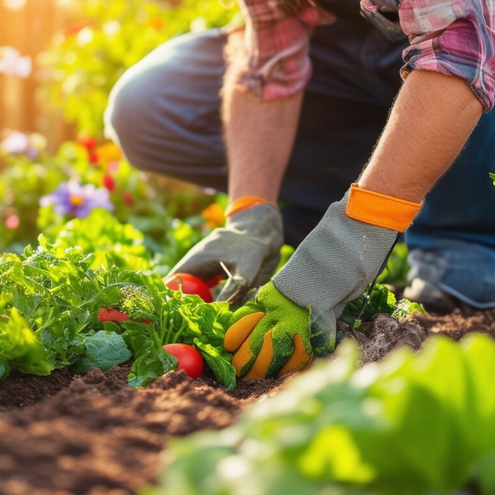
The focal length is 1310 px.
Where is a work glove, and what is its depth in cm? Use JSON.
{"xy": [317, 286], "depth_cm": 146.7}
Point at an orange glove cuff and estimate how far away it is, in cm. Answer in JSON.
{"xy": [380, 209], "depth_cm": 146.3}
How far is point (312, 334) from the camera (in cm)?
146.2
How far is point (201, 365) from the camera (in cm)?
144.0
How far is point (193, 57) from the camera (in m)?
2.097
